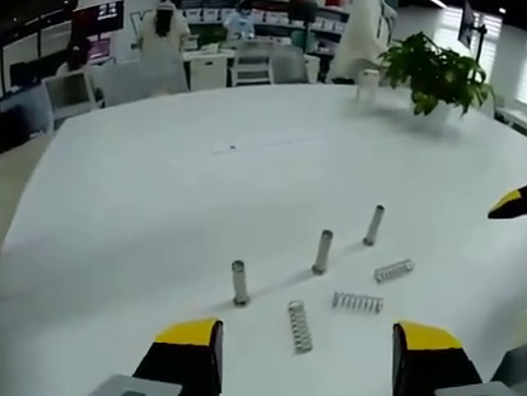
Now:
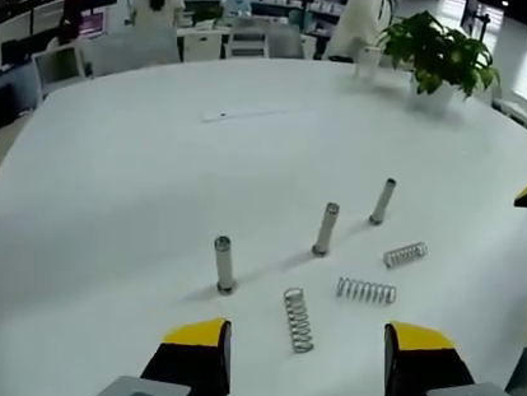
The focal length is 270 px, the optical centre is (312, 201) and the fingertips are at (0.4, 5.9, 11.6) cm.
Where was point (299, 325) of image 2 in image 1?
[301, 331]
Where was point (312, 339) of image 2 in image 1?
[311, 341]
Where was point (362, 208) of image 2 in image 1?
[356, 230]
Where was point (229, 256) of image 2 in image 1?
[244, 276]
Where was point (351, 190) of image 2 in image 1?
[350, 212]
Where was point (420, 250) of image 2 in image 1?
[408, 266]
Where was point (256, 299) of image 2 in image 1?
[265, 310]
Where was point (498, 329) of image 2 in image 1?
[479, 335]
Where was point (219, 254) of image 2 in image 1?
[236, 274]
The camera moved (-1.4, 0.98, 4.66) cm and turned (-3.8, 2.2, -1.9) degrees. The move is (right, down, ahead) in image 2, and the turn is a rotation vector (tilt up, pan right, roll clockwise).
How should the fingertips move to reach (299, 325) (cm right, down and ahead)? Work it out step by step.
Same point in image 1: (301, 331)
Lens distortion: too large to triangulate
Depth by eye ~ 19.5 cm
Right of the camera ~ -1.0 cm
Down from the camera ~ 9.6 cm
Offset = (right, down, depth) - fingertips = (-1.0, 9.6, 19.5) - (0.4, 5.9, 11.6) = (-1.4, 3.7, 7.9) cm
Between the fingers? no
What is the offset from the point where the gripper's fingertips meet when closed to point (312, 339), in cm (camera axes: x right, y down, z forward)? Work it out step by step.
Same point in image 1: (311, 341)
Lens distortion: too large to triangulate
Depth by eye ~ 18.8 cm
Right of the camera ~ 0.0 cm
Down from the camera ~ 10.5 cm
Offset = (right, down, depth) - fingertips = (0.0, 10.5, 18.8) - (0.4, 5.9, 11.6) = (-0.4, 4.6, 7.2) cm
Between the fingers? no
